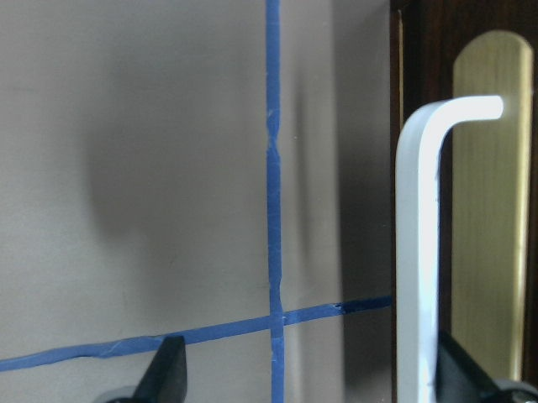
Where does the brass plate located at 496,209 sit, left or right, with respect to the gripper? I'd say right.
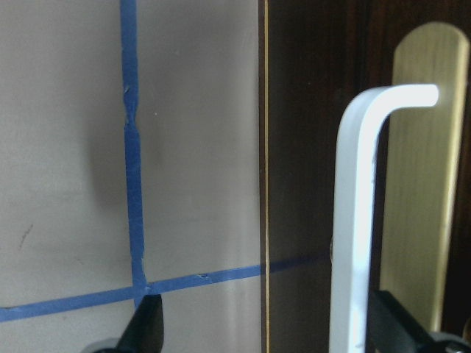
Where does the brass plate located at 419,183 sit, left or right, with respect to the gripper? I'd say right.
